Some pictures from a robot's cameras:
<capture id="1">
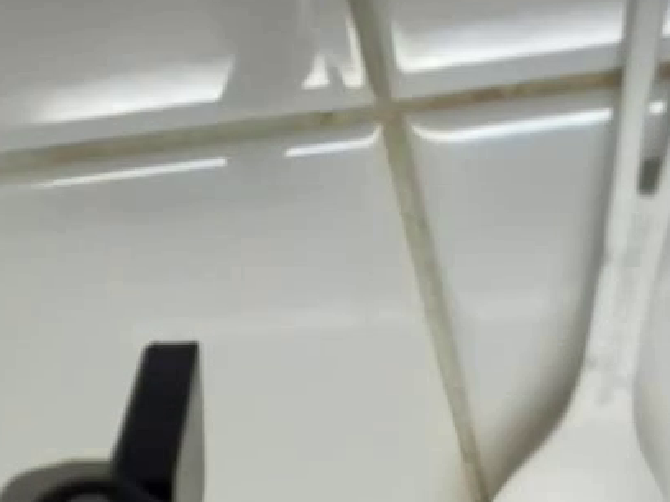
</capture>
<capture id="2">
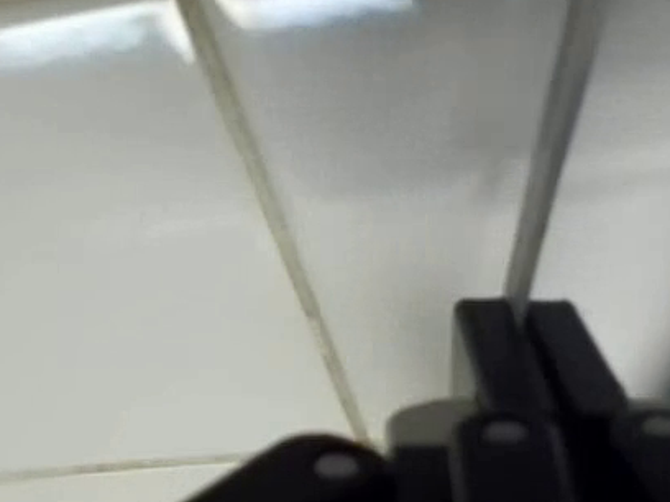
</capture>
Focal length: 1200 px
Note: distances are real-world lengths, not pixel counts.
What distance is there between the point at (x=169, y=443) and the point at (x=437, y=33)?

~11 cm

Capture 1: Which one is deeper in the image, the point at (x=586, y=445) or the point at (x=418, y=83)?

the point at (x=586, y=445)

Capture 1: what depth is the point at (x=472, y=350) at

~18 cm

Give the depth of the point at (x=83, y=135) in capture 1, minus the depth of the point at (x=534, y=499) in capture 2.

5 cm

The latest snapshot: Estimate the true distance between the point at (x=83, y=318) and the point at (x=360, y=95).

~7 cm

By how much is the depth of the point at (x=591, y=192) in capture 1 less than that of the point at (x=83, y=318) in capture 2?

5 cm

